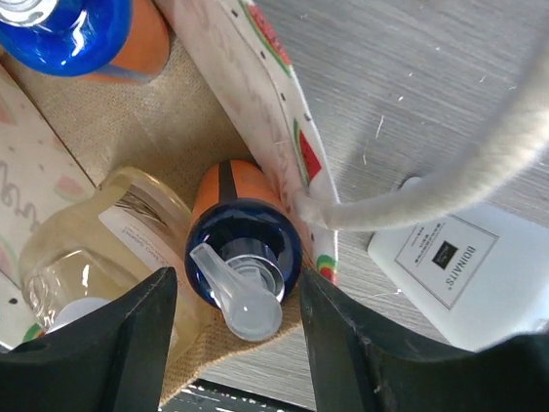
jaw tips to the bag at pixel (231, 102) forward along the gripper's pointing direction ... 144 millimeters
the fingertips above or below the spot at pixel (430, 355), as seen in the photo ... above
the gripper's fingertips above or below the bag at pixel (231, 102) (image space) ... below
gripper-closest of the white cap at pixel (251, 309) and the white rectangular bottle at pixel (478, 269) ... the white cap
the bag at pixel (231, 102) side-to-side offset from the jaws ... left by 5 millimeters
